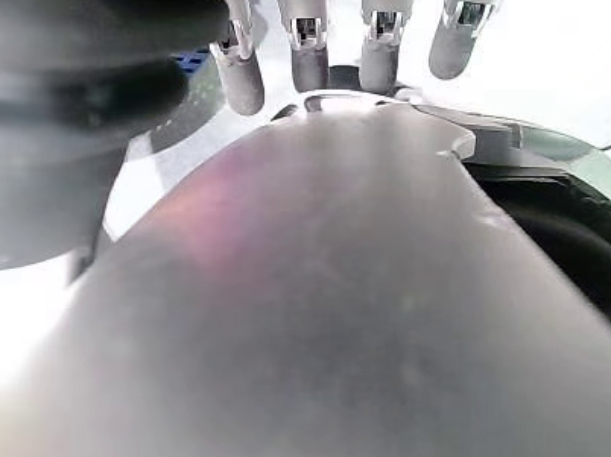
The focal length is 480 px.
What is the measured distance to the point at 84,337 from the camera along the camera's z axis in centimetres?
7.2

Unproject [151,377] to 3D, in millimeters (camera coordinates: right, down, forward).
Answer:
(-20, 19, 65)

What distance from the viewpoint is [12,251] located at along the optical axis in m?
0.072

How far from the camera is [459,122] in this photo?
164 mm

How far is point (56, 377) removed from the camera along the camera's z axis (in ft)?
0.221

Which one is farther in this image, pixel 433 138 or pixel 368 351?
pixel 433 138

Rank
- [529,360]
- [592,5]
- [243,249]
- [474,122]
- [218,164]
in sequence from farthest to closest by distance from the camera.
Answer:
1. [592,5]
2. [474,122]
3. [218,164]
4. [243,249]
5. [529,360]

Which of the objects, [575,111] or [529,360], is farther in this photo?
[575,111]

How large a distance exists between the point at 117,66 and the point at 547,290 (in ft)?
0.221

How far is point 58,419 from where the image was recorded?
61 millimetres

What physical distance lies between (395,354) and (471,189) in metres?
0.051

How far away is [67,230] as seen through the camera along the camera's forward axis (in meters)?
0.075

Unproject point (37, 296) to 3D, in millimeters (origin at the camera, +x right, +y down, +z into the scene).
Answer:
(-41, 10, 77)

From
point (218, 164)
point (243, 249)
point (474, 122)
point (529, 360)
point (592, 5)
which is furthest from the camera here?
point (592, 5)

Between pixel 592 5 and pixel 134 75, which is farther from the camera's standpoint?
pixel 592 5

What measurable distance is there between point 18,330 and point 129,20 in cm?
4.9

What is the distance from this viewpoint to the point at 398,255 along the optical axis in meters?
0.082

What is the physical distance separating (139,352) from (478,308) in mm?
49

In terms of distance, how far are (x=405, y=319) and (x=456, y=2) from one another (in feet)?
0.370

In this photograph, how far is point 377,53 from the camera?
0.173m

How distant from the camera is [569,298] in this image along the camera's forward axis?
7.1cm

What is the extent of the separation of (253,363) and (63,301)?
3.4 centimetres

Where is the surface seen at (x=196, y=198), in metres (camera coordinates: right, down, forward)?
(-0.023, -0.006, 0.102)
